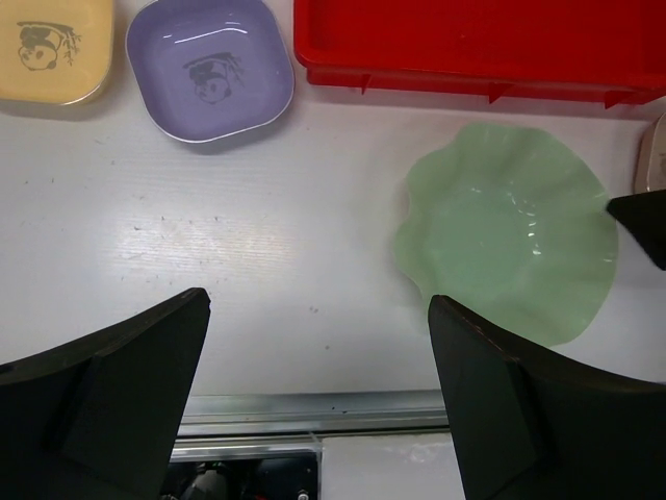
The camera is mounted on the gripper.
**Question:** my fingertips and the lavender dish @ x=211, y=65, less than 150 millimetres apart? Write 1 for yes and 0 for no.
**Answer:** 0

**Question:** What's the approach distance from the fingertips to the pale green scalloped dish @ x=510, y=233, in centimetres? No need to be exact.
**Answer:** 22 centimetres.

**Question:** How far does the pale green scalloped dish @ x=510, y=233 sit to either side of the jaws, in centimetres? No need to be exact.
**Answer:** 20 centimetres to the right.

